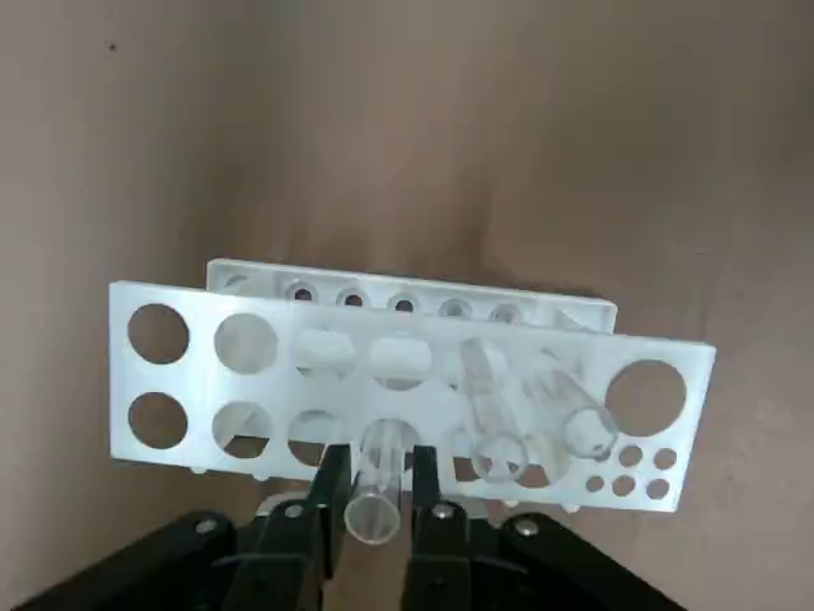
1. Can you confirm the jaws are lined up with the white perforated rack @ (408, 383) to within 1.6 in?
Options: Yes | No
Yes
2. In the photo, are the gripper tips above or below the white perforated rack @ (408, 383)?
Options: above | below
below
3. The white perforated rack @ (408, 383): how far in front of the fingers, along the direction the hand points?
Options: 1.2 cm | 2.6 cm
2.6 cm
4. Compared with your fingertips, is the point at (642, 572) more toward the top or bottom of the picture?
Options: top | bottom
bottom
